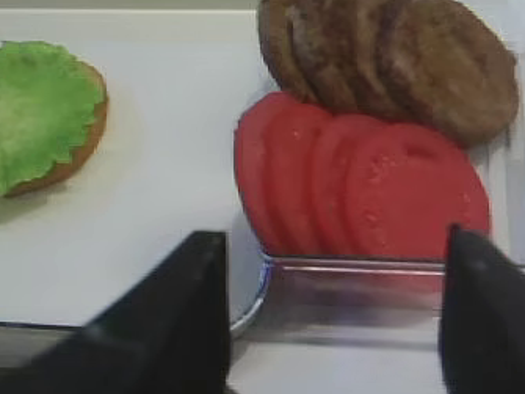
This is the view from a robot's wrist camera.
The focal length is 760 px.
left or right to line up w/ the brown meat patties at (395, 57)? right
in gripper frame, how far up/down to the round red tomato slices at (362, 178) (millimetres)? 85 down
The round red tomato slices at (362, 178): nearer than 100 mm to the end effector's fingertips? no
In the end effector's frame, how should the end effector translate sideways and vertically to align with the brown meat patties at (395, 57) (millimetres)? 32 right / 40 down
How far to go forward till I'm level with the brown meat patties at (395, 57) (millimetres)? 267
